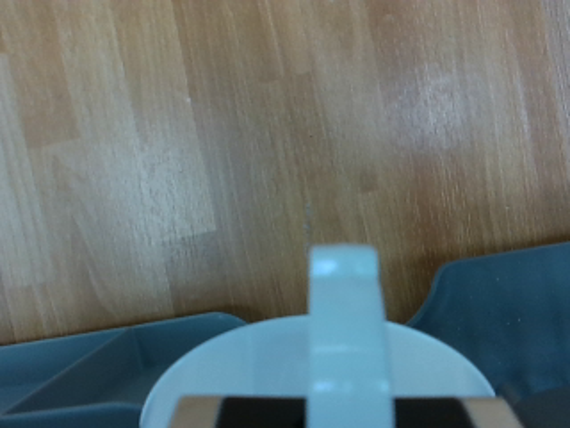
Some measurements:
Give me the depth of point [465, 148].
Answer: 0.224 meters
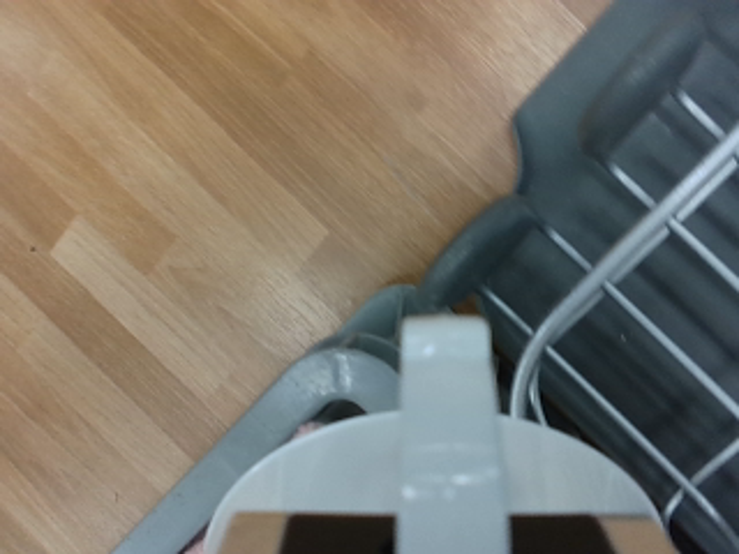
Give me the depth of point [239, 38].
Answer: 0.316 meters
